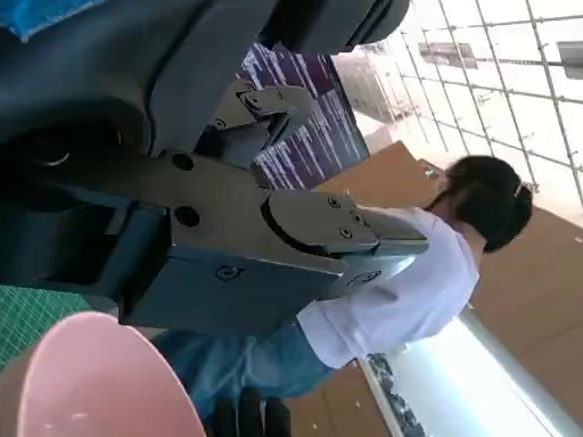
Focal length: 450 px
Measured point to point, the surface at [19, 184] and the surface at [175, 413] are 0.333 metres apart.
The range from the camera to the surface at [540, 198] is 3.373 metres.
The surface at [155, 360] has a depth from the camera of 0.338 metres.
